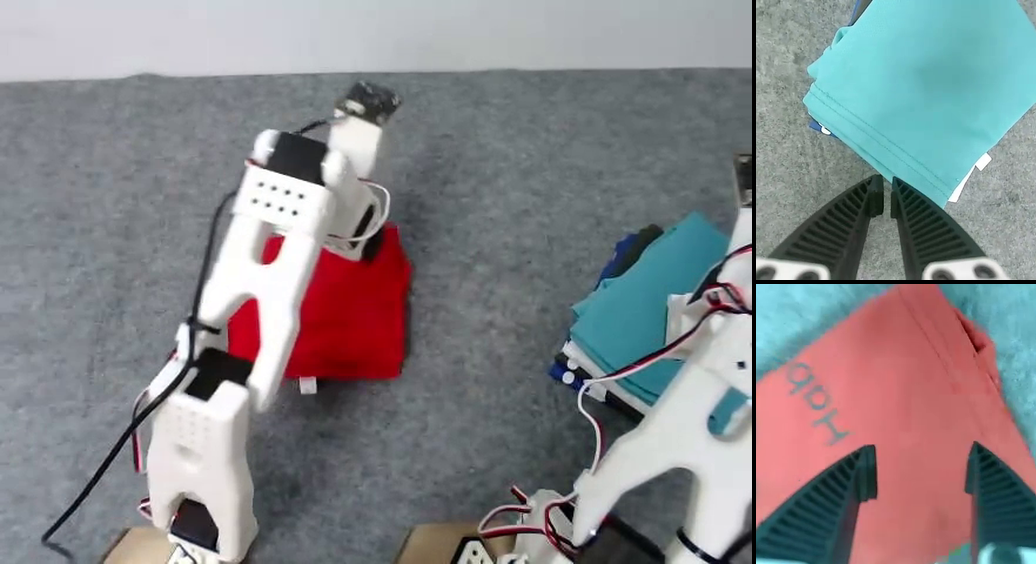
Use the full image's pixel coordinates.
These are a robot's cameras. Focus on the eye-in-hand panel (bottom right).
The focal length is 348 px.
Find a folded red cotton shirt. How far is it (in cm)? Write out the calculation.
Pixel: (907, 402)
Edges: (807, 347), (950, 551)
Span in the image = √((950 − 807)² + (551 − 347)²) = 249 px
True span ≈ 14.2 cm
Depth = focal length × true span ÷ span in the image = 348 × 14.2 ÷ 249 = 19.8 cm
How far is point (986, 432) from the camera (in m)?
0.189
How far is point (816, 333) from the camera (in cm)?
18.8
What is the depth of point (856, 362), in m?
0.185
